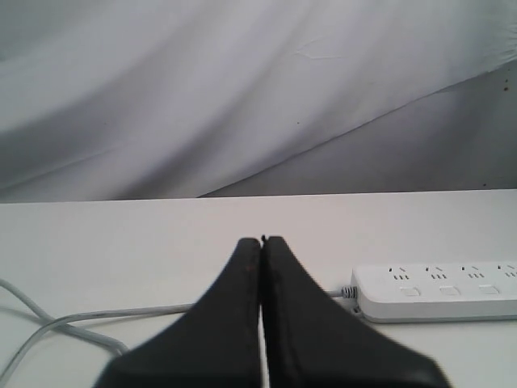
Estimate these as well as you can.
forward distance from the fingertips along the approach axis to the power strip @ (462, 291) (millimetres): 246
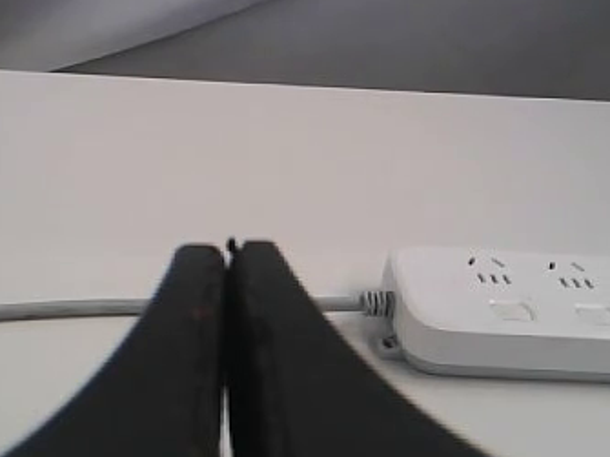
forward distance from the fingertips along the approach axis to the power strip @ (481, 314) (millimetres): 255
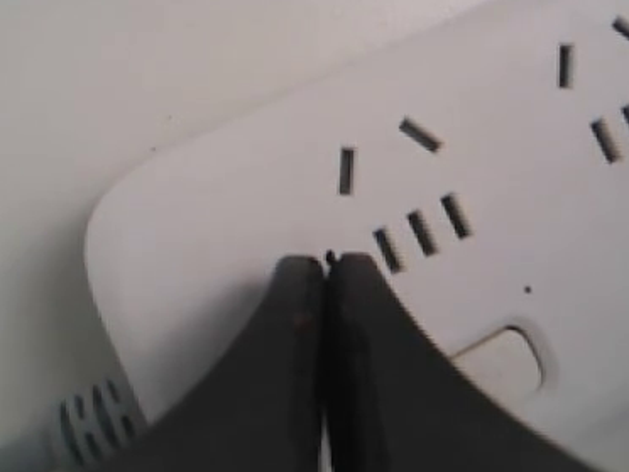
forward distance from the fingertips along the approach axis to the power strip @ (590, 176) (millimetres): 28
